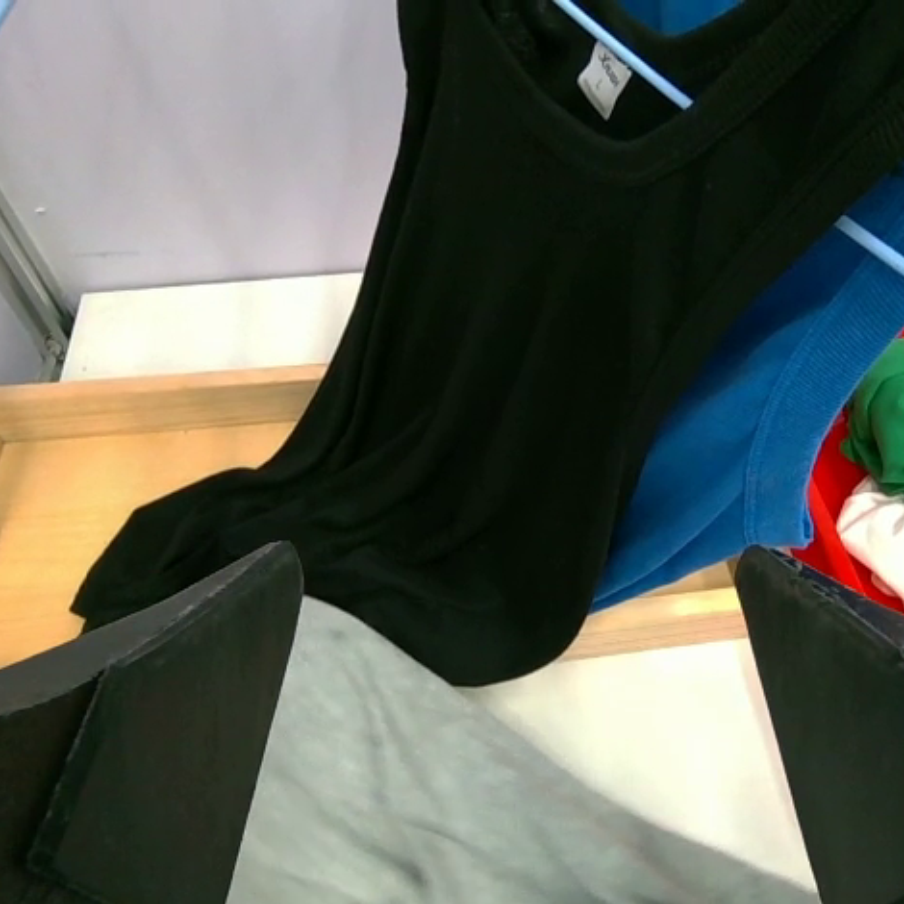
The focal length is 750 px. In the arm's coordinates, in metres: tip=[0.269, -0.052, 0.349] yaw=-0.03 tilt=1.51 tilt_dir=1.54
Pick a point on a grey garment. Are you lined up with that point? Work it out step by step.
Grey garment: pixel (402, 808)
Where the gripper would land, going straight down: (502, 861)
Offset right in the picture ≈ -0.059 m
Offset up in the picture ≈ 0.028 m
Picture right, in the arm's axes = (cos(yaw), sin(yaw)) = (cos(-0.03), sin(-0.03)) = (1.000, -0.030)
Picture up, in the arm's axes = (-sin(yaw), cos(yaw)) = (0.030, 1.000)
Move = offset right × picture right + offset up × picture up = -0.059 × (1.000, -0.030) + 0.028 × (0.030, 1.000) = (-0.058, 0.030) m
Target = tip + move = (0.269, -0.052) + (-0.058, 0.030) = (0.211, -0.022) m
Distance to move = √((-0.058)² + 0.030²) = 0.065 m
Lined up (within 0.02 m)? 0.065 ≥ 0.02, so no
